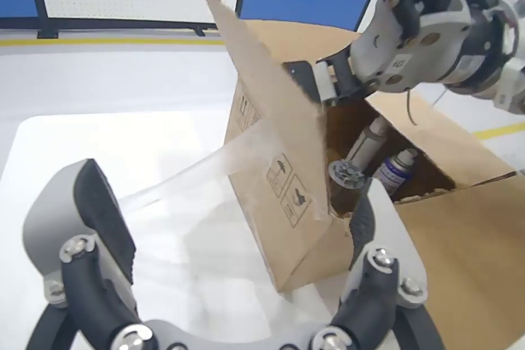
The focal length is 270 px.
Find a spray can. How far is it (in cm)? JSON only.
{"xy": [395, 167], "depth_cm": 38.5}
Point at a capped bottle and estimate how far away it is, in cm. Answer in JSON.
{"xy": [364, 148], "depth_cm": 44.7}
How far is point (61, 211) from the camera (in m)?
0.08
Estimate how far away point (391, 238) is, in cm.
9.4
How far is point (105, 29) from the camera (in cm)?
205.0
